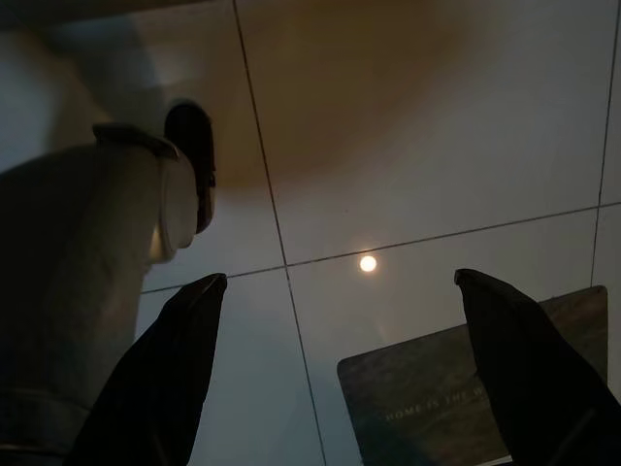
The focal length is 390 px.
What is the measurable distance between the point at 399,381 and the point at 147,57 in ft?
2.203

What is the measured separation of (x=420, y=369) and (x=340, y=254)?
28.4 centimetres

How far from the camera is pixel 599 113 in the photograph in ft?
2.056

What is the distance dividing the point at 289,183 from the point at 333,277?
0.583 feet

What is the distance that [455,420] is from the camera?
2.541 ft

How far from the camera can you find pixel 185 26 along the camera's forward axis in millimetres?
507

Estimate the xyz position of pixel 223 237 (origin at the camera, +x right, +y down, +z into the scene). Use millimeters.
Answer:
(-134, 16, 606)

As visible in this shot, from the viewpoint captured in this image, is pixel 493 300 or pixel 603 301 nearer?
pixel 493 300

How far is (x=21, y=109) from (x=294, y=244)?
41.1 cm

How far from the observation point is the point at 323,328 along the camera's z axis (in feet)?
2.244

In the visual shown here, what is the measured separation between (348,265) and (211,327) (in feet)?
1.843

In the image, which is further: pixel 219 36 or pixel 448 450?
pixel 448 450

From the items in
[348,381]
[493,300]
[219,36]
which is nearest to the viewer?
[493,300]

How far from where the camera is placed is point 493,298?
0.092m

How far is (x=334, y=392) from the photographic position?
2.373 ft

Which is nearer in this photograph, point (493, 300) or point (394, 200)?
point (493, 300)

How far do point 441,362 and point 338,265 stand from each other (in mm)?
288

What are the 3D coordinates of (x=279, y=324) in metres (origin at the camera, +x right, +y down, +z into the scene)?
(-0.053, 0.167, 0.673)

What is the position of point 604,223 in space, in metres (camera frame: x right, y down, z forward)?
(0.513, -0.005, 0.687)

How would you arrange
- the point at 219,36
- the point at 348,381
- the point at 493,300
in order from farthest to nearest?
1. the point at 348,381
2. the point at 219,36
3. the point at 493,300

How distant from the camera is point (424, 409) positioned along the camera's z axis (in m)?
0.758

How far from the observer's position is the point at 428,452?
78.8 cm

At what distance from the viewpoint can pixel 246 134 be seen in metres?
0.564
